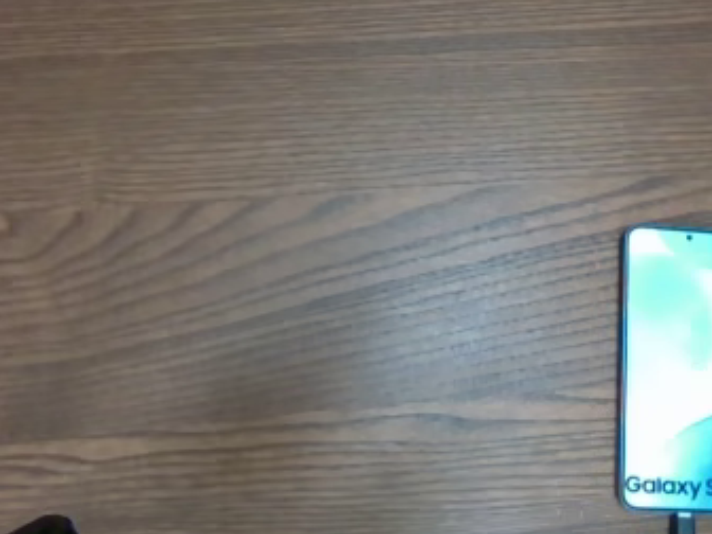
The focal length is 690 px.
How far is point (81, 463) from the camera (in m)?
0.357
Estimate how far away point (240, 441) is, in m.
0.365
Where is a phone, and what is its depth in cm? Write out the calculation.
Position in the image: (685, 450)
Endpoints: (686, 229), (686, 511)
Apparent size = 511 - 229 = 282 px
True size ~ 15.7 cm
Depth = focal length * true size / apparent size = 690 * 15.7 / 282 = 38.4 cm
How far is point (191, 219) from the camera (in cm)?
37.8
